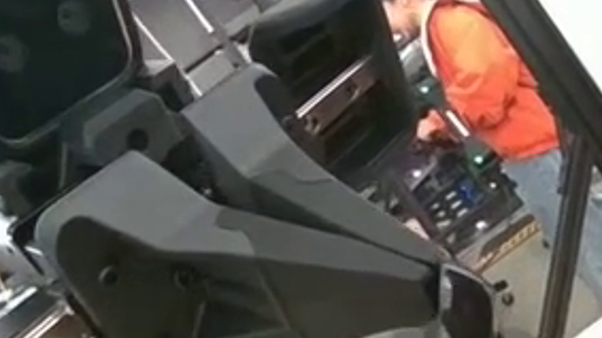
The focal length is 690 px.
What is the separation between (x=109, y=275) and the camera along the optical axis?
0.157 meters

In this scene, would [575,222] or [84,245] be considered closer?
[84,245]

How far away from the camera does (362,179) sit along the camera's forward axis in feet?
0.761

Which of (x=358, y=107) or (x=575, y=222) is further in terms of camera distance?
(x=575, y=222)

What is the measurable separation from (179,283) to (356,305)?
4.9 cm

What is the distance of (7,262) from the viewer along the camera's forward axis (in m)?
0.186

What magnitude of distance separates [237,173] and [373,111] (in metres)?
0.087

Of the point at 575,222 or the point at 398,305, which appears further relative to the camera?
the point at 575,222

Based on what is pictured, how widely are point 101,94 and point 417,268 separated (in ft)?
0.340

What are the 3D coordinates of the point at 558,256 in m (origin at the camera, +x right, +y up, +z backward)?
(0.248, -0.083, -0.634)

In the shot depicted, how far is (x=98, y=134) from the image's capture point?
0.174 m

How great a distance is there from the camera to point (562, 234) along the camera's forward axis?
633 millimetres

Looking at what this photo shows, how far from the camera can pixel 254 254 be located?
0.464 feet

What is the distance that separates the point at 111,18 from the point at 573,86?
526mm

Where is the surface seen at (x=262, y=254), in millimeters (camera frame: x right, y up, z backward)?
(-7, -17, -141)

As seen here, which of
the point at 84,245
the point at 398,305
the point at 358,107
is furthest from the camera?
the point at 358,107

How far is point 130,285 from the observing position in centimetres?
15.9

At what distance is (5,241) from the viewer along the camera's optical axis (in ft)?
0.591

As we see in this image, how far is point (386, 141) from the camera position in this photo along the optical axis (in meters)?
0.238

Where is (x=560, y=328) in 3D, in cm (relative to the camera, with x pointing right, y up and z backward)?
(25.5, -15.6, -63.8)

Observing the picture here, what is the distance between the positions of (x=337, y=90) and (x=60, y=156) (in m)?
0.084

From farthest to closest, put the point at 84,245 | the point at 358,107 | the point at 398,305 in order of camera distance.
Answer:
1. the point at 358,107
2. the point at 84,245
3. the point at 398,305
